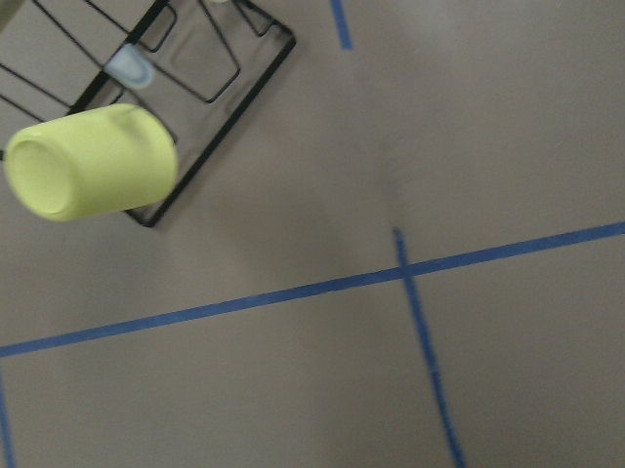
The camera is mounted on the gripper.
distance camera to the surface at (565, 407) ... 35.8 cm
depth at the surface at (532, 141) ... 38.6 cm
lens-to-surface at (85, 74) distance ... 44.0 cm
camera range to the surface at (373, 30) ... 41.5 cm
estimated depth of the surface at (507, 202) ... 38.2 cm
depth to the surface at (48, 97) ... 43.8 cm
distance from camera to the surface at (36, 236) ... 42.8 cm
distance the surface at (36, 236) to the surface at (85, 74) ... 16.3 cm
